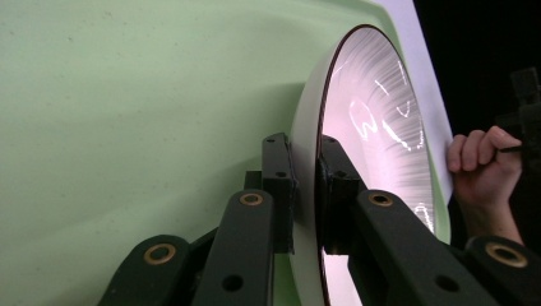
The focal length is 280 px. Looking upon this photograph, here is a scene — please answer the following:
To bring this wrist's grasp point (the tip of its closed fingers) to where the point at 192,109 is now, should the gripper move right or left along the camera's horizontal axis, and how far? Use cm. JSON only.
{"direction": "left", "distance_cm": 4.1}

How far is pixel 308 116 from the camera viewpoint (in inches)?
4.00

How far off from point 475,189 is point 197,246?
456 millimetres

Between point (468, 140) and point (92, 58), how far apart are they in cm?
46.3

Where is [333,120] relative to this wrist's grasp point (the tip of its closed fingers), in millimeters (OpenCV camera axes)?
(32, -28, 71)

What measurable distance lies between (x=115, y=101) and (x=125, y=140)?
0.013 metres

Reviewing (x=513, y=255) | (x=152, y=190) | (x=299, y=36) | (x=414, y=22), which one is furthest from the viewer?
(x=414, y=22)

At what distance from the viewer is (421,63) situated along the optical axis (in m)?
0.422

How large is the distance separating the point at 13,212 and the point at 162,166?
40mm

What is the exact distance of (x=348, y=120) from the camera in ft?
0.641

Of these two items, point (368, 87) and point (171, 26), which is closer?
point (171, 26)

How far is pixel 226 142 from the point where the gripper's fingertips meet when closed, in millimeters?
32

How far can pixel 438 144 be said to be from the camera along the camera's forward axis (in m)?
0.401

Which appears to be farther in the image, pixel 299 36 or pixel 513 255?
pixel 299 36

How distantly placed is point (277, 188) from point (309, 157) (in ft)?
0.060

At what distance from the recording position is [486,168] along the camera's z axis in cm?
38.0

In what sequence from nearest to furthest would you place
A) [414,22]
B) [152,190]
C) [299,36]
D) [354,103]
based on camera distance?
1. [152,190]
2. [299,36]
3. [354,103]
4. [414,22]

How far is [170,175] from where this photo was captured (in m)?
0.099

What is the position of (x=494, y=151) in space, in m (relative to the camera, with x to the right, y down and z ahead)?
(0.305, -0.002, 0.371)

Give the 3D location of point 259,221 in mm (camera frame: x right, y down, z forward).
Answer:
(-2, 16, 64)

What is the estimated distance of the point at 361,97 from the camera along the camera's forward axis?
0.650ft

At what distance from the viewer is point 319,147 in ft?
0.303

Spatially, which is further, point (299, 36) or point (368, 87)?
point (368, 87)

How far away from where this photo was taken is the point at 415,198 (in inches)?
8.53

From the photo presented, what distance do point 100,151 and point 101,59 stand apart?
0.098 ft

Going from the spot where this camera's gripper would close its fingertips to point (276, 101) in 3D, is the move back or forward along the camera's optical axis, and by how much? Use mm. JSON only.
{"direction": "forward", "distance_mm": 34}

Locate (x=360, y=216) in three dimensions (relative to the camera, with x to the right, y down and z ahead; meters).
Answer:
(0.023, 0.016, 0.069)
